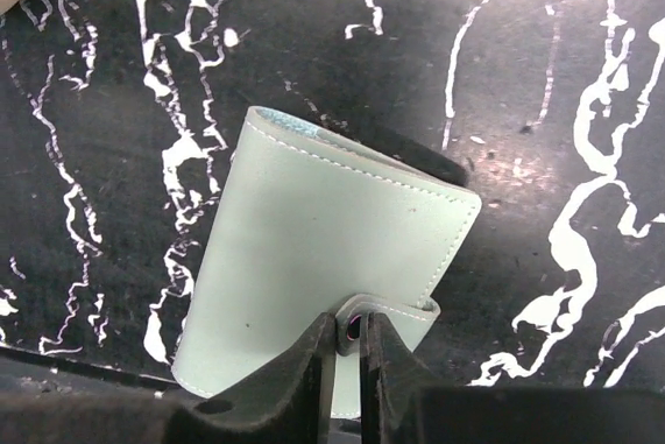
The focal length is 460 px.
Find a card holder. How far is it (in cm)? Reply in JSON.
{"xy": [327, 224], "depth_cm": 13.4}
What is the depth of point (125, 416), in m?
0.03
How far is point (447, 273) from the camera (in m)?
0.17
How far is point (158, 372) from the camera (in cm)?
20.1
